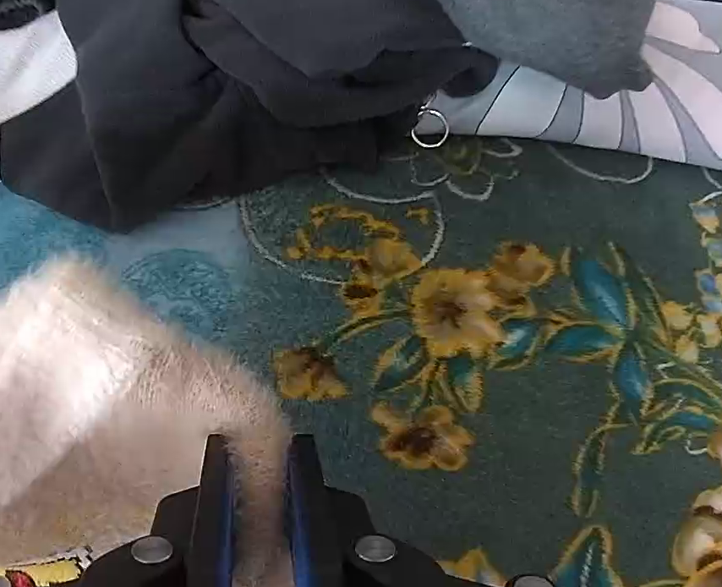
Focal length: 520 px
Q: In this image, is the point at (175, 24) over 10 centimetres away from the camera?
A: Yes.
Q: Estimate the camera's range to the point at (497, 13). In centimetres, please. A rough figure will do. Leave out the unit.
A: 16
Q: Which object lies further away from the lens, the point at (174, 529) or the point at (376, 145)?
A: point at (376, 145)
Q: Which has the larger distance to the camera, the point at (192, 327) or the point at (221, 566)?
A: point at (192, 327)
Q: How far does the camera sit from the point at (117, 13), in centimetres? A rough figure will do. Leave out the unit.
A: 24
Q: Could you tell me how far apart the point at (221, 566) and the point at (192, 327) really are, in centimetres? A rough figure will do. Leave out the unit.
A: 17
